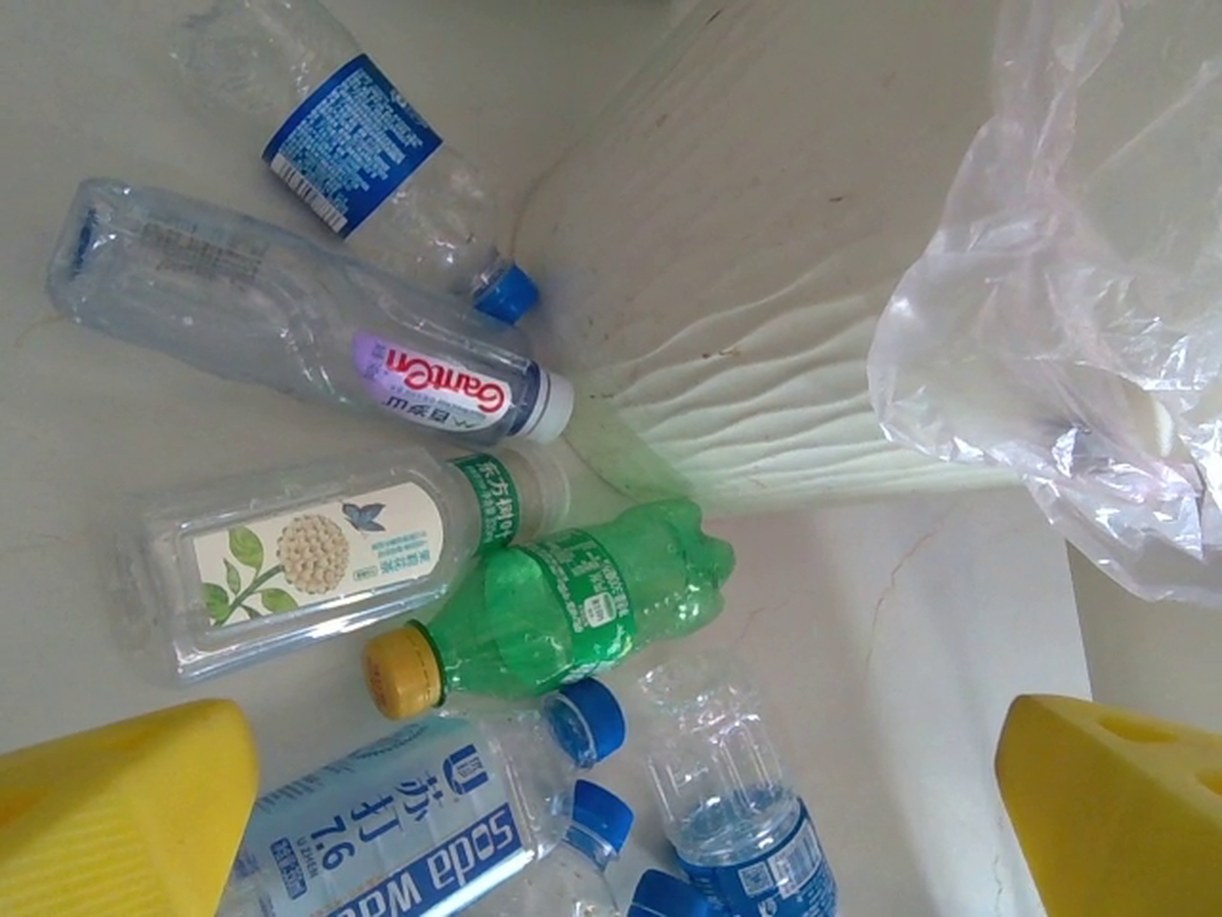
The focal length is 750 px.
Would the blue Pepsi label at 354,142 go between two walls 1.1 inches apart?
no
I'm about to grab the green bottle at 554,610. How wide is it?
2.1 inches
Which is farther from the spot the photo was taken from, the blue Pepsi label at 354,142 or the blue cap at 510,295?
the blue cap
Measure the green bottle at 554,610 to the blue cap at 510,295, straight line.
5.3 inches
